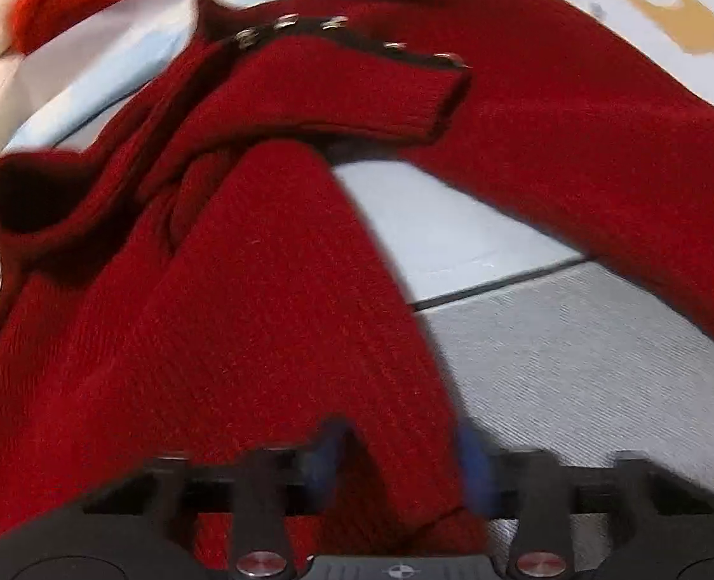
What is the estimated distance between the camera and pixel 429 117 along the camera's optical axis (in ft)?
0.744

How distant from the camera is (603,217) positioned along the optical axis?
167 mm

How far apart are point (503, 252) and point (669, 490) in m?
0.142

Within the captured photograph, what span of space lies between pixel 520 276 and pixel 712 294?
0.081 m

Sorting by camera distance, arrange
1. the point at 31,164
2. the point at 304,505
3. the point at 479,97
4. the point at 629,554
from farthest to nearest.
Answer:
1. the point at 31,164
2. the point at 479,97
3. the point at 304,505
4. the point at 629,554

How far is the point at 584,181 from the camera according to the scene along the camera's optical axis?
0.578ft

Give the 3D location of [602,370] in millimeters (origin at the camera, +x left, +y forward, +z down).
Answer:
(-92, 160, 30)

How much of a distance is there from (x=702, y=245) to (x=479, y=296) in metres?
0.096

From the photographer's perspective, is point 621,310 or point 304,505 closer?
point 304,505

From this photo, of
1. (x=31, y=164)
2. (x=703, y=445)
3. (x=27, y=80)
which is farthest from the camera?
(x=27, y=80)

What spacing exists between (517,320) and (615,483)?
0.114 metres

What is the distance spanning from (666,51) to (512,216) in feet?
0.576

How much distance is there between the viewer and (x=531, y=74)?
0.226 meters

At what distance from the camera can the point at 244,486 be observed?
7.9cm

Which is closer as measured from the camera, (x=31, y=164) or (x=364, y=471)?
(x=364, y=471)

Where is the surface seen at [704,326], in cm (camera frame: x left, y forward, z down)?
(-13.1, 14.5, 1.2)

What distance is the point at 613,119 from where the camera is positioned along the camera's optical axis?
0.582ft

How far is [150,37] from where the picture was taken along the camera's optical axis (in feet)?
1.885

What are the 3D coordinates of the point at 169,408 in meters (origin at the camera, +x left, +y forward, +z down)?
(0.071, 0.164, 0.043)

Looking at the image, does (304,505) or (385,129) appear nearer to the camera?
(304,505)

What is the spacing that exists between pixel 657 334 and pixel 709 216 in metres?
0.052

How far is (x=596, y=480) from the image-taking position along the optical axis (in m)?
0.078

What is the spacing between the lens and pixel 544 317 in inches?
7.10
